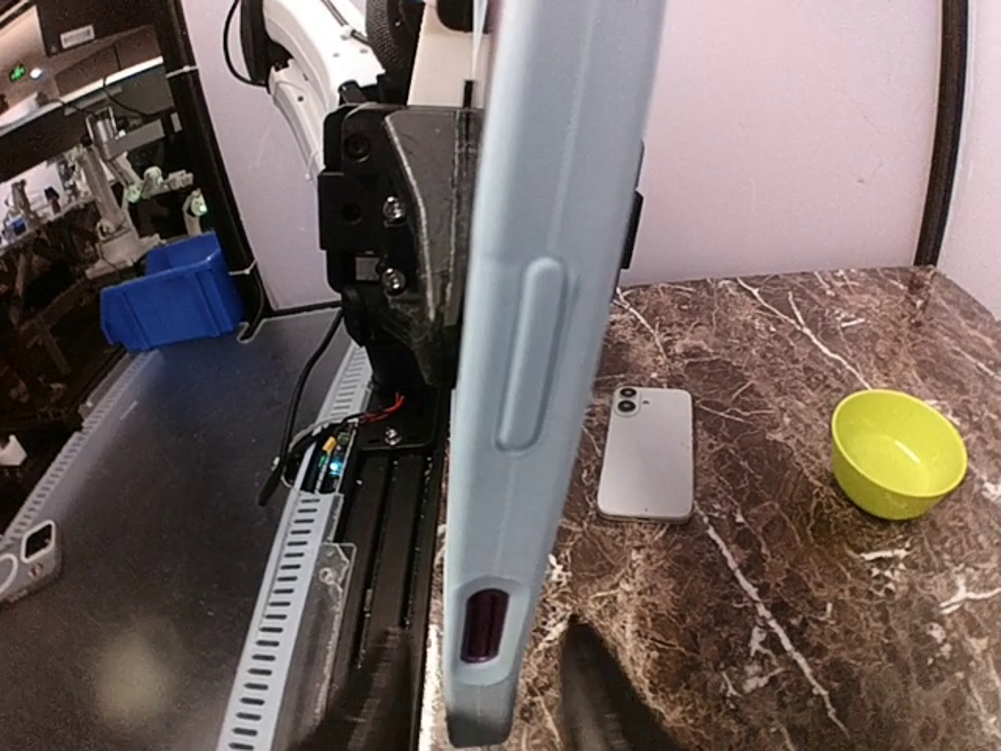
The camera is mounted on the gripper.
[INFO] the phone seen at (648, 470) width, estimated (inches): 2.7
